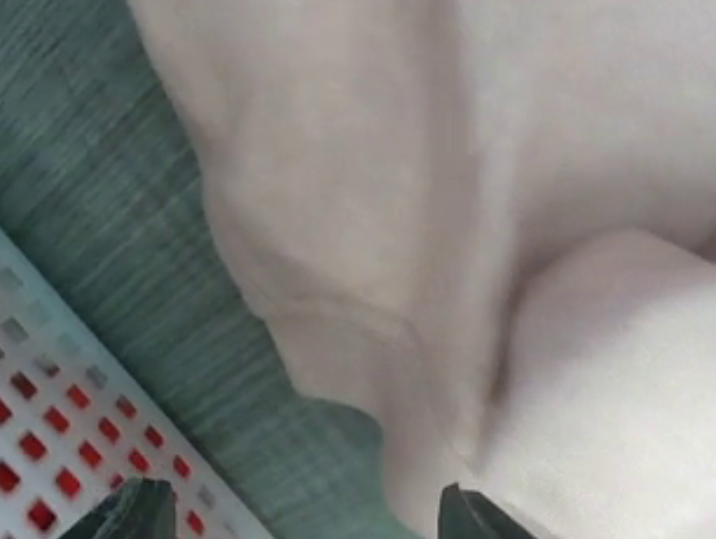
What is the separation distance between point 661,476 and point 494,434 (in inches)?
1.37

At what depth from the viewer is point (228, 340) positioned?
9.43 inches

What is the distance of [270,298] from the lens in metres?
0.217

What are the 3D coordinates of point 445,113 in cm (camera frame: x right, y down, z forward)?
(1.7, -3.1, 19.0)

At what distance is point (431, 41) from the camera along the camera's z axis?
0.636 feet

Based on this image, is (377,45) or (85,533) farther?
(377,45)

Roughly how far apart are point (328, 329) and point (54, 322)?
0.069m

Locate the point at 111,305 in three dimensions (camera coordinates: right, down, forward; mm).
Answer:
(-66, 10, 245)

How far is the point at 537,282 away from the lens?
0.188 meters

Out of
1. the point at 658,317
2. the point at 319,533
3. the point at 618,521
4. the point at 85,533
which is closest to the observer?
the point at 85,533

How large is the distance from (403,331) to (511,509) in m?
0.049

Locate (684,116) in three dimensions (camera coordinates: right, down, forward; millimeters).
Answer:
(65, -30, 190)

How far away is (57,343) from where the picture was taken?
0.221 m

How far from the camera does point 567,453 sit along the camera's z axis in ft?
0.612

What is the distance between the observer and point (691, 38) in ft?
0.604

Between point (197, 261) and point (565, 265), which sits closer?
point (565, 265)

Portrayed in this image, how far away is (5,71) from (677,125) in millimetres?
155

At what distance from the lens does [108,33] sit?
0.709ft

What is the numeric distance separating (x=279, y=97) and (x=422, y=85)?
0.030 metres

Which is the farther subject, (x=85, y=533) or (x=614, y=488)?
(x=614, y=488)

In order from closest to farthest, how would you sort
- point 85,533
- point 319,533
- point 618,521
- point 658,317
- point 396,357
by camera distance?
point 85,533 < point 658,317 < point 618,521 < point 396,357 < point 319,533

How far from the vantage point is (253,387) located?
24.4 cm

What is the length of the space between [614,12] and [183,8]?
86mm
